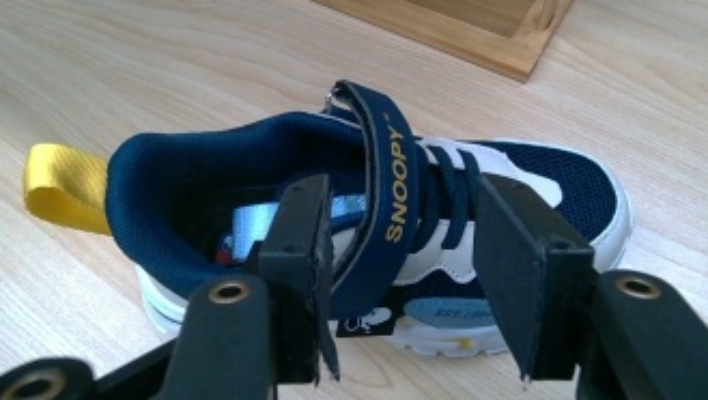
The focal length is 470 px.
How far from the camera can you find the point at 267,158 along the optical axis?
0.618 feet

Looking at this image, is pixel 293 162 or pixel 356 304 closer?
pixel 356 304

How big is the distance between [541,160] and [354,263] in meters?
0.103

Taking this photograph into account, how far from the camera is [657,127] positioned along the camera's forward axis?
0.832 feet

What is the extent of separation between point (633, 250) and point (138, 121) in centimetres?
29.1

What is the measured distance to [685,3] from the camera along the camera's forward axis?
0.291 metres

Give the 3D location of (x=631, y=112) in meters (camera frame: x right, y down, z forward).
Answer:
(0.159, -0.050, 0.260)

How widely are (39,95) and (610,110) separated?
362 millimetres

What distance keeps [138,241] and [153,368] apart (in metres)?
0.091

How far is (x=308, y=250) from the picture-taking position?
0.074 meters

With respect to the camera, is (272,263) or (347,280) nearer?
(272,263)

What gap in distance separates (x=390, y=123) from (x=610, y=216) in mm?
99

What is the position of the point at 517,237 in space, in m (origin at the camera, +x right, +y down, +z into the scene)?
(0.028, 0.006, 0.079)

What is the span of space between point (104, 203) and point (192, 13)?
0.762ft

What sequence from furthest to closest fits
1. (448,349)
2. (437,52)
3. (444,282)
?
1. (437,52)
2. (448,349)
3. (444,282)

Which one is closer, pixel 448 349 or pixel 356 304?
pixel 356 304

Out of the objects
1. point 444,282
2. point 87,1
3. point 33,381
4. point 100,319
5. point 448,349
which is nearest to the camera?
point 33,381

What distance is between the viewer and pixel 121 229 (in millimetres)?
146

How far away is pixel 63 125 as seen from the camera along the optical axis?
300mm

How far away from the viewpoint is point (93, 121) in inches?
11.77

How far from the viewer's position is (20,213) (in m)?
0.274

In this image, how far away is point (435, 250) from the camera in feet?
0.564

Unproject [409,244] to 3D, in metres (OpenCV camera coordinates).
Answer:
(0.019, 0.015, 0.157)
